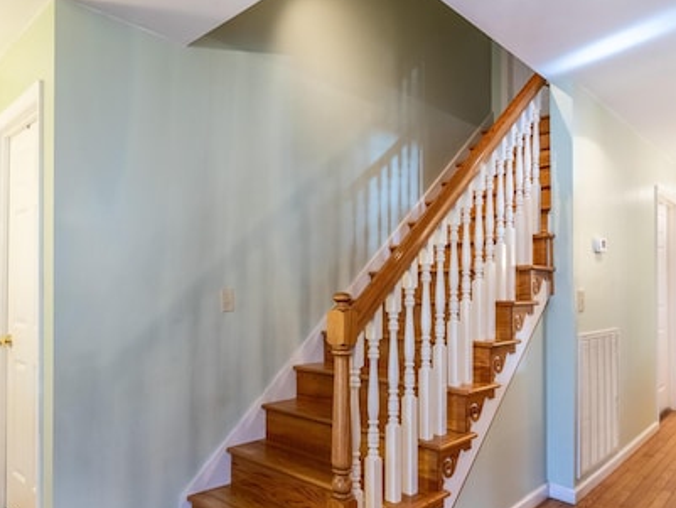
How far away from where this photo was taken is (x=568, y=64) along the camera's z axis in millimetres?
2849

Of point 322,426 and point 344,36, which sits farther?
point 344,36

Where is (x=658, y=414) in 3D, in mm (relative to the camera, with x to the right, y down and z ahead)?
(2602, 1319, 4533)

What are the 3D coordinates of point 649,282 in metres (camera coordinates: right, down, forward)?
(2.34, 0.22, 4.22)

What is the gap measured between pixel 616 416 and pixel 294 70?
2972mm

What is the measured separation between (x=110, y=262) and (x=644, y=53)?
2.68 meters

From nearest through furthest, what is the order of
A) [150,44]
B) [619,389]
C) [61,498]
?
[61,498]
[150,44]
[619,389]

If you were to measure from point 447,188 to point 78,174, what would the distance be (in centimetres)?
158

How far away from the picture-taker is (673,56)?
271 cm

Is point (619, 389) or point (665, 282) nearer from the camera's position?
point (619, 389)

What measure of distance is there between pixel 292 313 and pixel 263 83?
4.15ft

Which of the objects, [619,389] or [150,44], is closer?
[150,44]

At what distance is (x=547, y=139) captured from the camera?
3195mm

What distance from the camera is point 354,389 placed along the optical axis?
1829 mm

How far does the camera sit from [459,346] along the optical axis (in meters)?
2.37

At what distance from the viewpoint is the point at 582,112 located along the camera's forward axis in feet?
10.4

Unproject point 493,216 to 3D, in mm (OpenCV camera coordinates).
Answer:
(783, -187, 2782)

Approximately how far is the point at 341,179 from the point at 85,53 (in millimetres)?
1627

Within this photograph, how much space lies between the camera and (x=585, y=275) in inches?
126

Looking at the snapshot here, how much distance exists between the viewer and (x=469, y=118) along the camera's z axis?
15.0 feet

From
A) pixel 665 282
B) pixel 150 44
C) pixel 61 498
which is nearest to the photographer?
pixel 61 498

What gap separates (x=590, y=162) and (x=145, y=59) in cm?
256

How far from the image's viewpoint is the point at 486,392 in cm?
239
